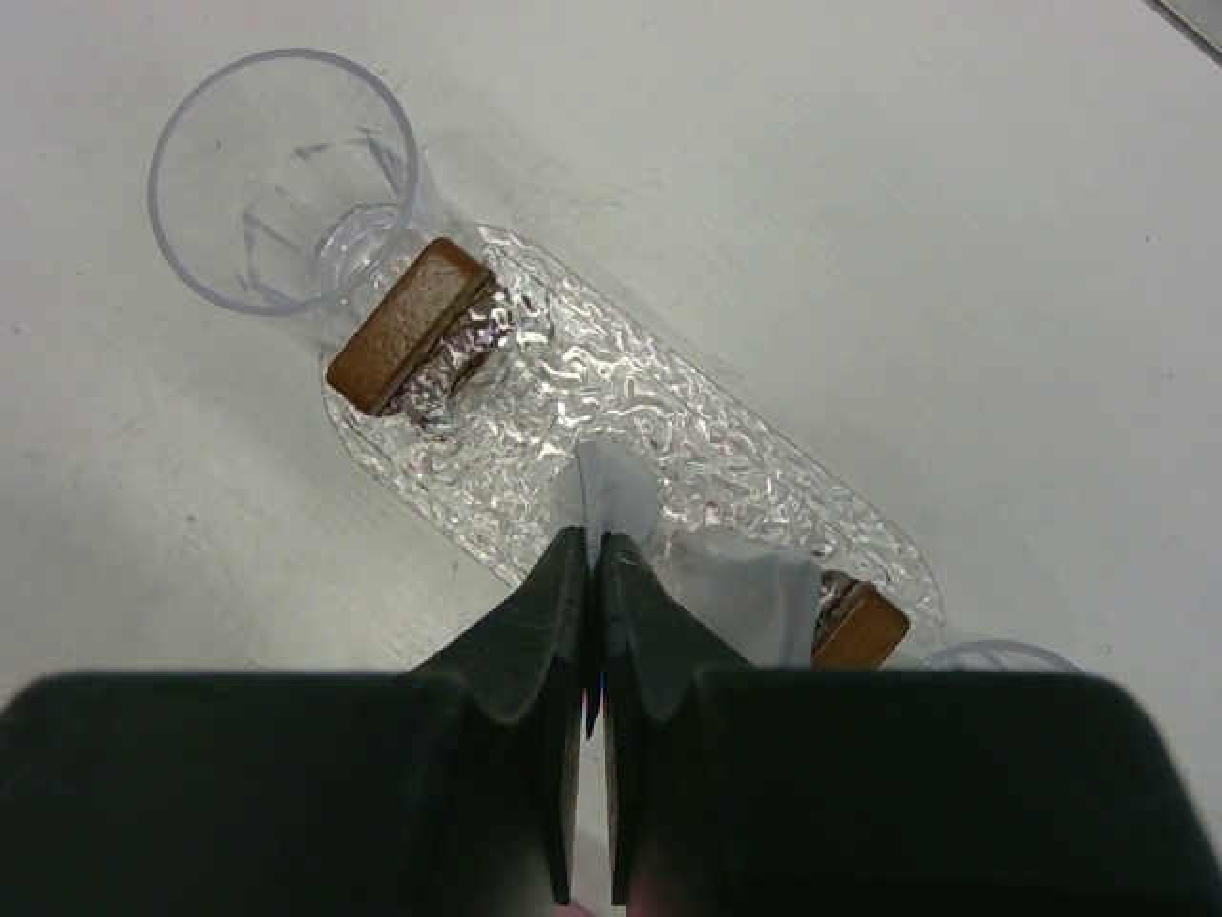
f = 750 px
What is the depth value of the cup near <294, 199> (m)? 0.286 m, roughly.
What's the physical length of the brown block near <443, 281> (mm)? My estimate is 58 mm.
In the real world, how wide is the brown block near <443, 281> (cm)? I'd say 2.1 cm.
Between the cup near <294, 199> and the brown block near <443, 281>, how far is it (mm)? I'd say 97 mm.
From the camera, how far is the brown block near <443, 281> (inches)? Around 9.2 in.
